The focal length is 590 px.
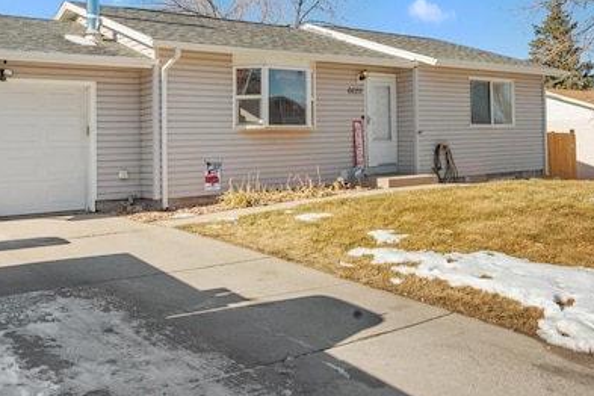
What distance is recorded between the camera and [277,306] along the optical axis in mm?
5108

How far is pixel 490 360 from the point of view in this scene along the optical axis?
12.7 ft

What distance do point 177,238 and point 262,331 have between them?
407 centimetres

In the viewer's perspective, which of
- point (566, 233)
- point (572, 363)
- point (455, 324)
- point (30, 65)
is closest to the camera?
point (572, 363)

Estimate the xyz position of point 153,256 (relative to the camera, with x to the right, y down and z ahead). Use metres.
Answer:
(-1.65, 0.66, 7.13)

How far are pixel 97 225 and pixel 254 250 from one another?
3.22 meters

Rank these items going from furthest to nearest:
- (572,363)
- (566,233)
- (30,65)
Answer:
(30,65) > (566,233) > (572,363)

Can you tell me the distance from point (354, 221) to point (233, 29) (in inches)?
271

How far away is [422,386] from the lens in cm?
347

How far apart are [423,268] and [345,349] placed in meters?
2.22

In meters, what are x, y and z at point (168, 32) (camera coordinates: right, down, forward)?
(-2.48, -3.23, 11.50)

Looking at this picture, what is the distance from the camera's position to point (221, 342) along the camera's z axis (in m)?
4.24

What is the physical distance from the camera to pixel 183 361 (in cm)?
387

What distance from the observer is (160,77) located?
10.8 meters

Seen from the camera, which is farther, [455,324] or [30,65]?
[30,65]

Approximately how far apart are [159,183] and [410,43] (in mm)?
8401

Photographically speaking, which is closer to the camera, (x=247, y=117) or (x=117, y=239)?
(x=117, y=239)

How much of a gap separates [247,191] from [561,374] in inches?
330

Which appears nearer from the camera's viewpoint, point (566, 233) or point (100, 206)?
point (566, 233)

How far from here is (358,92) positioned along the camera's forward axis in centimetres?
1327

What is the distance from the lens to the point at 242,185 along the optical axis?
11.9 metres

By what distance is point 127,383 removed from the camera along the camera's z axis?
3555 millimetres

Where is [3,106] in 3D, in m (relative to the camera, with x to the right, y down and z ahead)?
(-4.87, -1.56, 10.30)
